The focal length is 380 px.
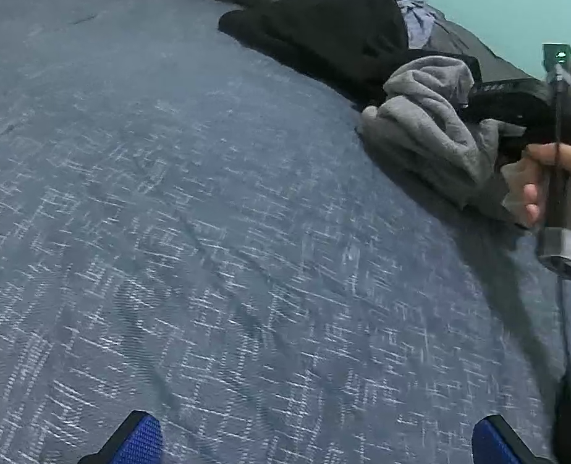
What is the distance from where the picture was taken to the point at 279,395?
0.177 meters

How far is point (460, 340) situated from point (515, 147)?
0.669ft

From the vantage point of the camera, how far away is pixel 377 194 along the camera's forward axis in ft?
1.191

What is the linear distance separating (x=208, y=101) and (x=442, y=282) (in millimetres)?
272

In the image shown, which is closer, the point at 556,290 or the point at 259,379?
the point at 259,379

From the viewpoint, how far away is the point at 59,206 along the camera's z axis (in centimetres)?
19.4

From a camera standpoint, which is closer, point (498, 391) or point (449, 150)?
point (498, 391)

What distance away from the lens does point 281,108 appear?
1.328 ft

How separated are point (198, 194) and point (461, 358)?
0.222m

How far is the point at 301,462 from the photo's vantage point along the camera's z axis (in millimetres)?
154

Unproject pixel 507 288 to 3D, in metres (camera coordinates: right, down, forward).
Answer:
(0.236, 0.052, 0.353)

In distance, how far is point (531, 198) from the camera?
0.243 metres

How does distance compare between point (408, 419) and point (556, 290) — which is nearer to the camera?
point (408, 419)

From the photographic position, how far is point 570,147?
8.54 inches

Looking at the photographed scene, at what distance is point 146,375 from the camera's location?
154 millimetres

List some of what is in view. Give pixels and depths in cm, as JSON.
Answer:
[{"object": "blue woven bedspread", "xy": [97, 221], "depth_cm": 20.0}]

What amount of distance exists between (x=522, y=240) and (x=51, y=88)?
58.2 centimetres

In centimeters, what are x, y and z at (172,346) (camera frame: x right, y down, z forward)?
(-5.6, 5.4, 17.3)
